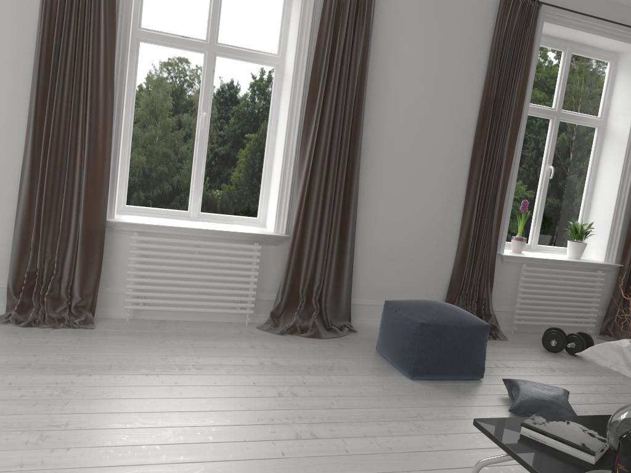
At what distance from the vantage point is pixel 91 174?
11.3ft

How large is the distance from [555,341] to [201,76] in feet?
11.1

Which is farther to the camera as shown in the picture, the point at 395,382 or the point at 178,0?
the point at 178,0

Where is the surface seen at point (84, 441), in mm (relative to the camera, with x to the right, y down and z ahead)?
(-915, 815, 2167)

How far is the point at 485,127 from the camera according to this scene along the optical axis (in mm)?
4332

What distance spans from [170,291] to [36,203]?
40.8 inches

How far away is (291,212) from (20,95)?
1.90m

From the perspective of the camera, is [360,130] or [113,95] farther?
[360,130]

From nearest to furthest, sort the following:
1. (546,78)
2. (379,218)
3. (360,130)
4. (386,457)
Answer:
1. (386,457)
2. (360,130)
3. (379,218)
4. (546,78)

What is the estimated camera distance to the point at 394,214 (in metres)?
4.29

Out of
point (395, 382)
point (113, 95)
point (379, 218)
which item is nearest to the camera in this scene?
point (395, 382)

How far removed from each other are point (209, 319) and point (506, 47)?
10.1ft

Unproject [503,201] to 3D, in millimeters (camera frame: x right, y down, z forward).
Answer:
(1531, -284, 4459)

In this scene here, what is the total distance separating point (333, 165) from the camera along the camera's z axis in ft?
12.8

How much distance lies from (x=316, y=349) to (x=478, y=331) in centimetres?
105

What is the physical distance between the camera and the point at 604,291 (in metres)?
5.07

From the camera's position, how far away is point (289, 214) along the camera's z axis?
158 inches

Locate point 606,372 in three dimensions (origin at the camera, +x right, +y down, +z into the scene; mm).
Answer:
(2101, 987, 3951)

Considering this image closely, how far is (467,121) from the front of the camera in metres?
4.36

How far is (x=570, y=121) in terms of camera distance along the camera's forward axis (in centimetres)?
507

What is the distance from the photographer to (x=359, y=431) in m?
2.56

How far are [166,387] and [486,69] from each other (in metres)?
3.36

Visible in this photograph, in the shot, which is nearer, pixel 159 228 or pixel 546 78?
pixel 159 228
